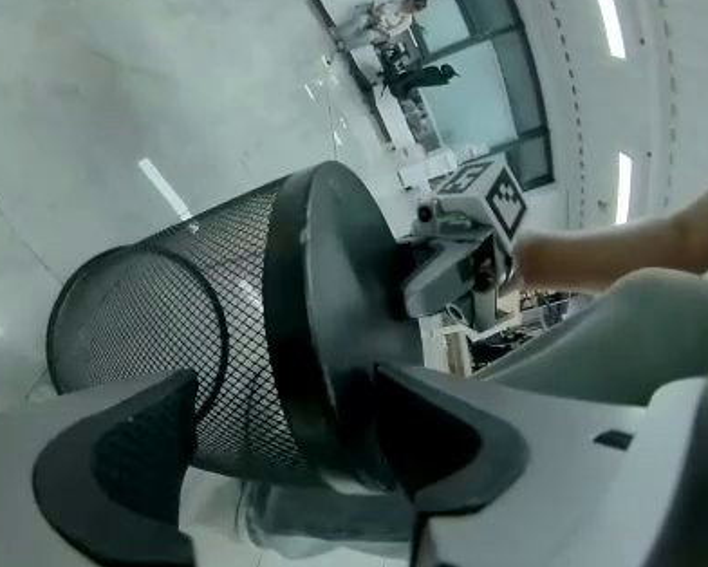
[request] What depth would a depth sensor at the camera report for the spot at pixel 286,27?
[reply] Roughly 38.2 inches
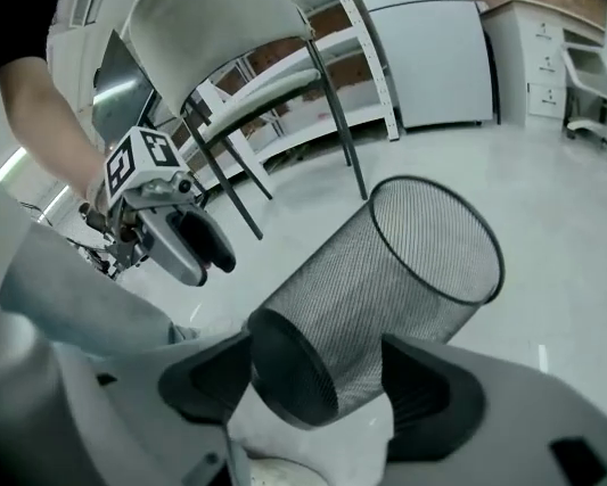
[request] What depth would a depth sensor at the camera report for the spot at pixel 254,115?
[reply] Roughly 16.5 inches
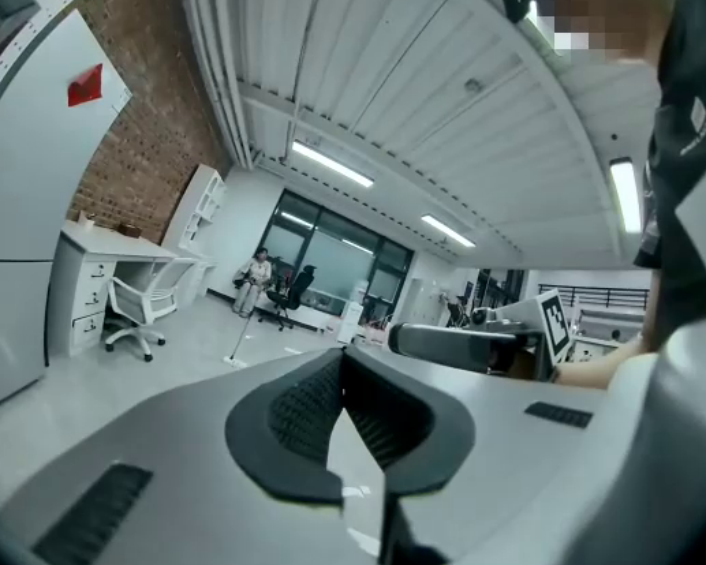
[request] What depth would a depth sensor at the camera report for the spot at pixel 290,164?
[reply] Roughly 134.5 inches
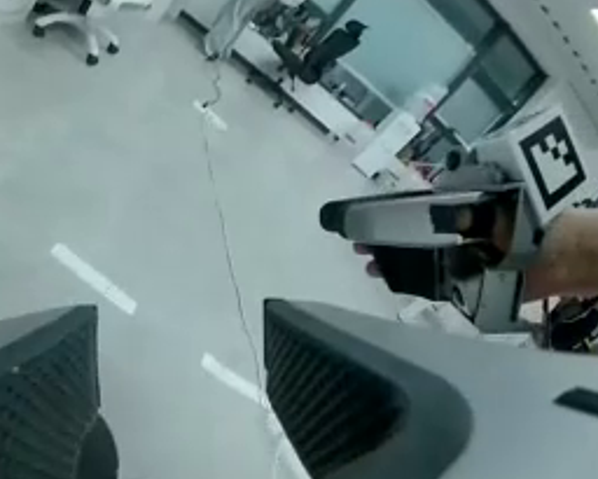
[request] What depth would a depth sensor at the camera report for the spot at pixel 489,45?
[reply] Roughly 153.8 inches
